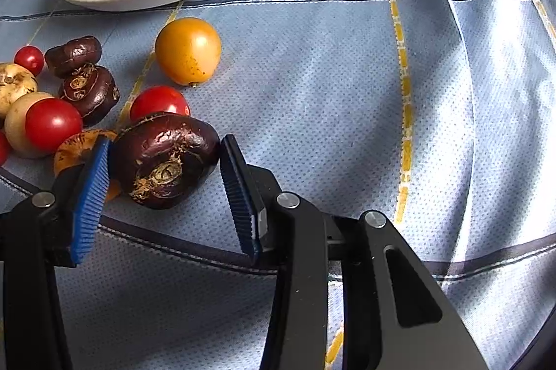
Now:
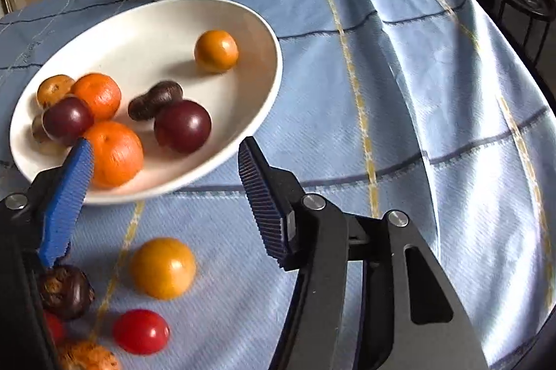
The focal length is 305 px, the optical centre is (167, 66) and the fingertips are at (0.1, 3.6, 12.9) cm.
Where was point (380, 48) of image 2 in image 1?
out of view
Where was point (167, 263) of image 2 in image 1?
[192, 36]
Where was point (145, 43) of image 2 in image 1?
out of view
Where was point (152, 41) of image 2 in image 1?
out of view
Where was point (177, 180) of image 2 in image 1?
out of view
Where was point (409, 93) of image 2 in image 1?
out of view
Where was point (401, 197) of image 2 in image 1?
[421, 10]
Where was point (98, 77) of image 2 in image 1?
out of view
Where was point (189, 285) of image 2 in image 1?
[214, 73]
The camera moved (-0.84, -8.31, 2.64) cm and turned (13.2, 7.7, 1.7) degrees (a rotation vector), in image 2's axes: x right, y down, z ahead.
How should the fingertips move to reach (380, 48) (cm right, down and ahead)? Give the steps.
Match in image 1: out of view, so can't triangulate
Depth ≈ 21.8 cm
Right of the camera ≈ 18.5 cm
Down from the camera ≈ -1.6 cm
From the fingertips = (right, down, depth) - fingertips = (18.5, -1.6, 21.8) - (0.1, 3.6, 12.9) = (18.4, -5.2, 8.9) cm
Between the fingers? no
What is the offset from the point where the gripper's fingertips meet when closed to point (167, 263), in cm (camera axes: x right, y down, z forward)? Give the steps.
Match in image 1: (192, 36)
Lens distortion: too large to triangulate
Depth ≈ 13.3 cm
Right of the camera ≈ 0.0 cm
Down from the camera ≈ 10.2 cm
From the fingertips = (right, down, depth) - fingertips = (0.0, 10.2, 13.3) - (0.1, 3.6, 12.9) = (-0.1, 6.6, 0.4) cm
Between the fingers? no
